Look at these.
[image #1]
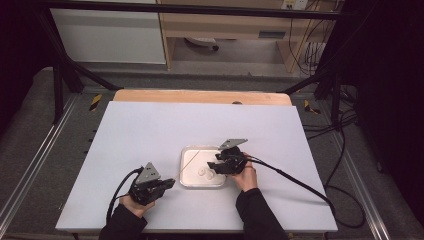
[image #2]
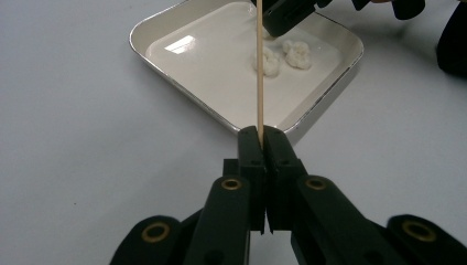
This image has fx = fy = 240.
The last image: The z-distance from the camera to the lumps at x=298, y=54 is 0.196 meters.
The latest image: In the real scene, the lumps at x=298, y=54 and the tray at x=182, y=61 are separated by 0.095 meters, point to point.
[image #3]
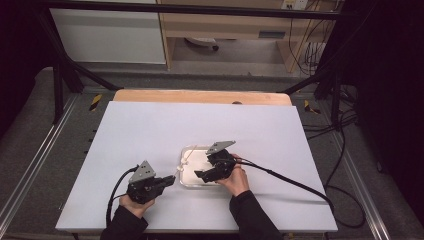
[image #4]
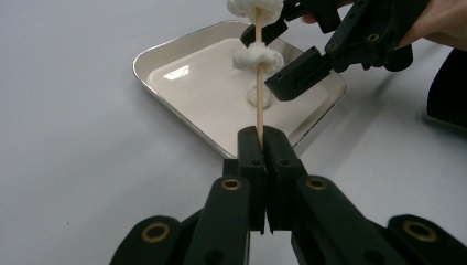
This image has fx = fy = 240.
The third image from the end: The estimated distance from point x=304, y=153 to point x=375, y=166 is 0.048 meters.
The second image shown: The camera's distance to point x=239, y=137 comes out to 0.096 meters.
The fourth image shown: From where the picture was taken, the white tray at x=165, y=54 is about 0.223 meters away.
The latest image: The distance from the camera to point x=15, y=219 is 0.128 meters.
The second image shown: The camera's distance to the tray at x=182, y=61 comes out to 0.196 meters.
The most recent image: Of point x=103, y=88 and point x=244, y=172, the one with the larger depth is point x=103, y=88.
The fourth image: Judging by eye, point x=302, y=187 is 0.066 meters from the camera.
